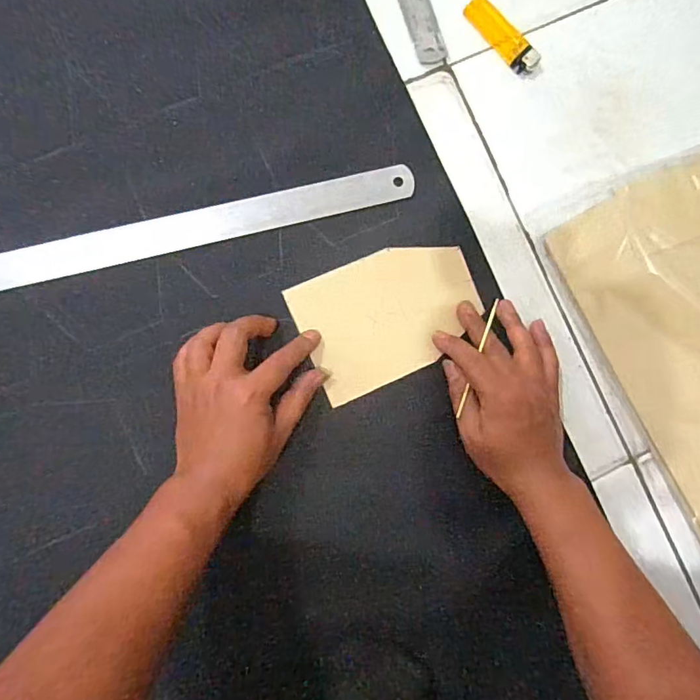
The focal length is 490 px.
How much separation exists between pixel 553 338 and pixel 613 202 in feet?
0.449

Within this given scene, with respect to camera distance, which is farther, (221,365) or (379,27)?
(379,27)

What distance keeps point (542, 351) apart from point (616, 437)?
0.114 meters

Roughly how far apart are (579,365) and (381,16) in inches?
14.17

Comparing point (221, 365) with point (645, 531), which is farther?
point (645, 531)

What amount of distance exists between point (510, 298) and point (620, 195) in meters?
0.140

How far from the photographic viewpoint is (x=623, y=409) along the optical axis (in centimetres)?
44.8

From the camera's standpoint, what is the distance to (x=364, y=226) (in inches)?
16.95

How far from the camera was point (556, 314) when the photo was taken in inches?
17.37

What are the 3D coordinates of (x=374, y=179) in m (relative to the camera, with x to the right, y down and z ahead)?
(0.022, -0.151, 0.427)

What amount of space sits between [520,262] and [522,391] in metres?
0.126

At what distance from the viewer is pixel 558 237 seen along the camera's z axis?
0.442 m

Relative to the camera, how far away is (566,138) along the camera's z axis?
45.2 cm

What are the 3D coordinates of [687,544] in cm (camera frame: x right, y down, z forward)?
(31.4, 18.1, 45.4)

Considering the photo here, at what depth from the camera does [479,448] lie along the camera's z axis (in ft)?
1.324

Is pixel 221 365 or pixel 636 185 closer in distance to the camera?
pixel 221 365

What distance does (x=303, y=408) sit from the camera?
408 mm

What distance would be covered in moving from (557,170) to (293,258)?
26.1cm

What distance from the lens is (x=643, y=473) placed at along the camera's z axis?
0.450m

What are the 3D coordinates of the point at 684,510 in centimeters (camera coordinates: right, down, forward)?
(31.0, 14.8, 45.0)

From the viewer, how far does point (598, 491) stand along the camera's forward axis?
44.7cm
